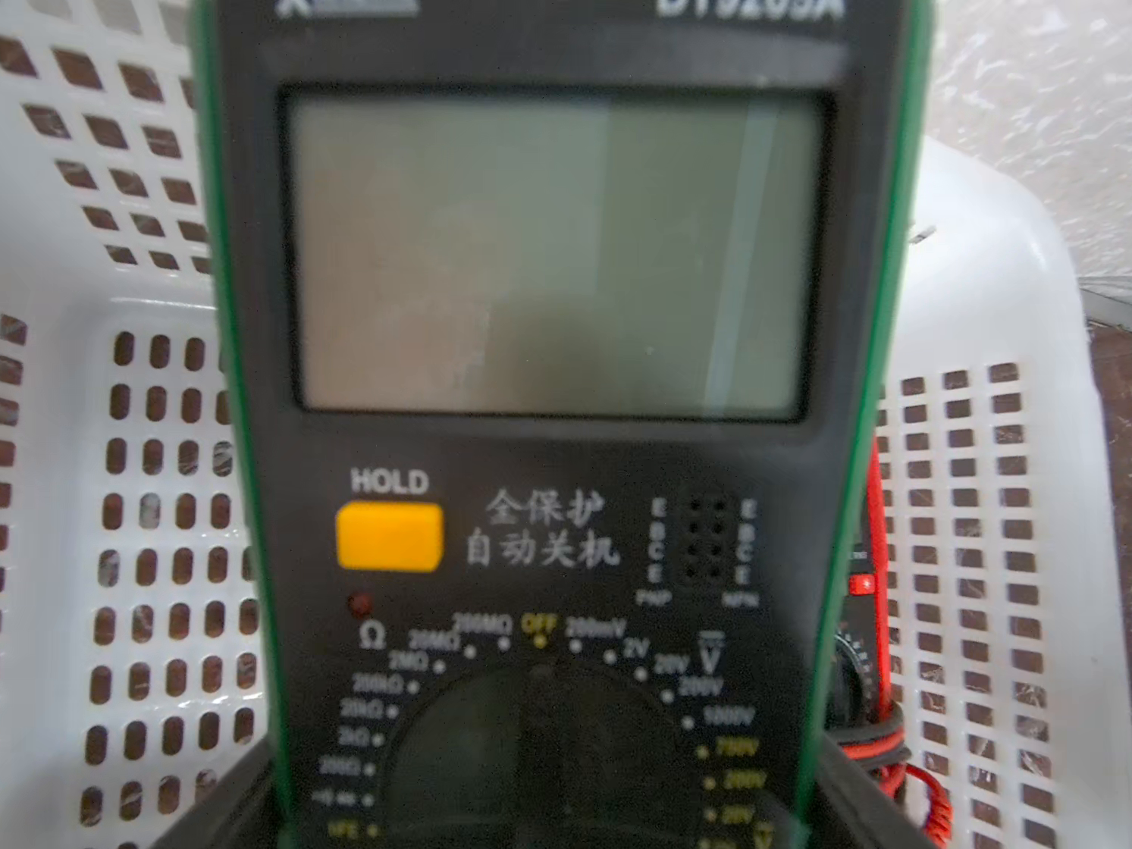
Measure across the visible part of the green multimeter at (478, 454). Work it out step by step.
Real size ≈ 8.4 cm
Endpoints: (243, 454), (867, 454)
Size in the image = 867 - 243 = 624 px
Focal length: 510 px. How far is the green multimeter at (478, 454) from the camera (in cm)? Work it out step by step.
Depth = focal length × real size / size in the image = 510 × 8.4 / 624 = 6.9 cm
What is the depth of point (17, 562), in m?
0.14
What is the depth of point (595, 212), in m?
0.06
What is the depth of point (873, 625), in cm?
19.1
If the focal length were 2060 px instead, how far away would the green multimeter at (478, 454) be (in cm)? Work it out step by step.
Depth = focal length × real size / size in the image = 2060 × 8.4 / 624 = 27.7 cm
